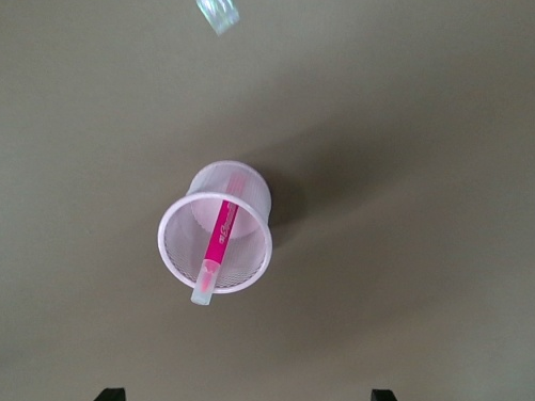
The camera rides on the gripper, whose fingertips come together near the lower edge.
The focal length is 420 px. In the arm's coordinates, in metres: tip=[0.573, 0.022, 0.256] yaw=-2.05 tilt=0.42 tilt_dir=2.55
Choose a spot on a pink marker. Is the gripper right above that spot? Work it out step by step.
Pink marker: pixel (205, 283)
Spot straight below the gripper: (277, 176)
Error right in the picture ≈ -0.048 m
Error up in the picture ≈ -0.040 m
Picture right, in the arm's axes = (cos(yaw), sin(yaw)) = (cos(-2.05), sin(-2.05)) = (-0.461, -0.887)
Picture up, in the arm's axes = (-sin(yaw), cos(yaw)) = (0.887, -0.461)
Move = error right · picture right + error up · picture up = -0.048 · (-0.461, -0.887) + (-0.040) · (0.887, -0.461) = (-0.013, 0.061) m
Goal = tip + move = (0.573, 0.022) + (-0.013, 0.061) = (0.560, 0.083) m
Length of the move = √((-0.013)² + 0.061²) = 0.062 m
Lined up (within 0.02 m)? 0.062 ≥ 0.02, so no
